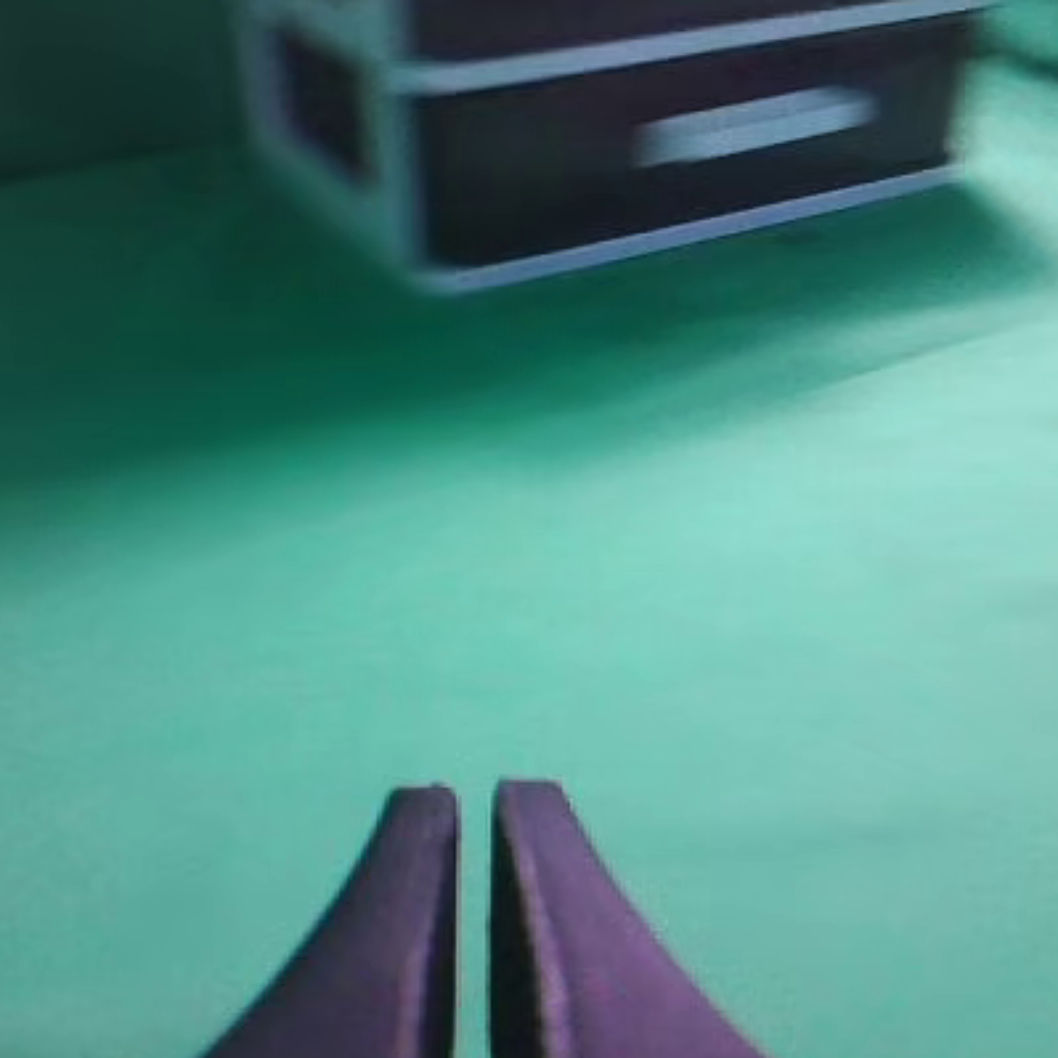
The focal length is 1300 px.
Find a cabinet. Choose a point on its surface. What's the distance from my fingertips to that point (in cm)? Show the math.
Where the fingertips would meet: at (480, 883), depth ≈ 12.0 cm
Cabinet: at (407, 133), depth ≈ 56.3 cm
Ahead = object depth - fingertip depth = 56.3 - 12.0 = 44.3 cm
Right of the fingertips ≈ -2.4 cm
Down from the fingertips ≈ -20.7 cm
Total distance = sqrt(ahead^2 + right^2 + down^2) = sqrt(44.3^2 + (-2.4)^2 + (-20.7)^2) = 49.0 cm
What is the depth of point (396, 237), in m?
0.604
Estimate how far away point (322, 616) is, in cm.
40.5
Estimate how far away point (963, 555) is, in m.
0.428
